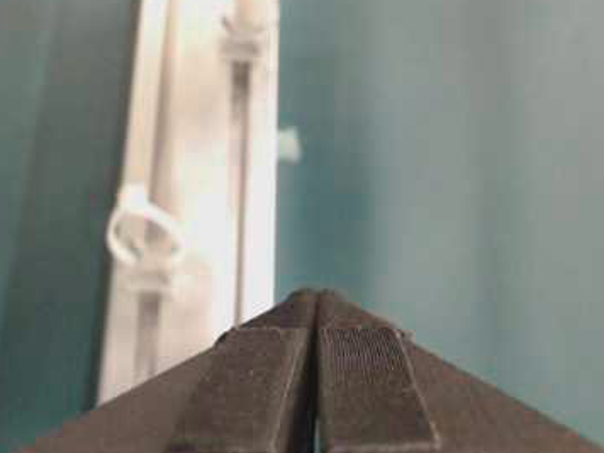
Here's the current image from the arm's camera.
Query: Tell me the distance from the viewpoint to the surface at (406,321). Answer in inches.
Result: 16.5 inches
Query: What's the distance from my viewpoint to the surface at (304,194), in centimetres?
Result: 45.5 centimetres
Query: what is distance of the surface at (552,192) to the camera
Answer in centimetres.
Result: 46.2 centimetres
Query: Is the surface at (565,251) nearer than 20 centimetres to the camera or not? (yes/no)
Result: no
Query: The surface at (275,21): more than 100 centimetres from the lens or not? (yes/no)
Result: no
